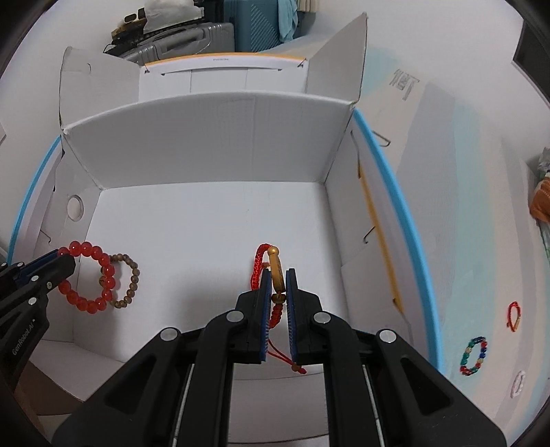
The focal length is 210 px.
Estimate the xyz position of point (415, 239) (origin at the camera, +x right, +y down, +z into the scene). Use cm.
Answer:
(7.9, 0.9, 10.6)

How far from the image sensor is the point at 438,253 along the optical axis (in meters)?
0.241

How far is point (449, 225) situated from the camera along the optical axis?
272 millimetres

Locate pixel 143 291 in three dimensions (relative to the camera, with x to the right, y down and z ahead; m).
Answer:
(-0.144, 0.070, 0.179)

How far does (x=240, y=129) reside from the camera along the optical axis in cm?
19.0

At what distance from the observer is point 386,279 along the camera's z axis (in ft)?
0.434

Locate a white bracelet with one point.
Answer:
(517, 383)

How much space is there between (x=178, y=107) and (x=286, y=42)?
0.834 meters

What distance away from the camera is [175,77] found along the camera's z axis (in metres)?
0.298

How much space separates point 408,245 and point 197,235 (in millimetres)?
198

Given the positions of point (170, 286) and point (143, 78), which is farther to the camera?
point (143, 78)

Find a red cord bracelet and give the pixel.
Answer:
[276, 271]

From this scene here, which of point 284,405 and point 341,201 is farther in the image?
point 341,201

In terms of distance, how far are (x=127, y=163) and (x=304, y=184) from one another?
0.227 m

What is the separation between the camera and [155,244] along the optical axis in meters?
0.205

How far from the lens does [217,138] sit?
196 millimetres

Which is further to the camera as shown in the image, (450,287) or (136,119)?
(450,287)

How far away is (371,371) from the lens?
0.059 meters

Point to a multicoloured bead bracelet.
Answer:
(474, 356)

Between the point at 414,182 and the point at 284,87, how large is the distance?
29.5cm
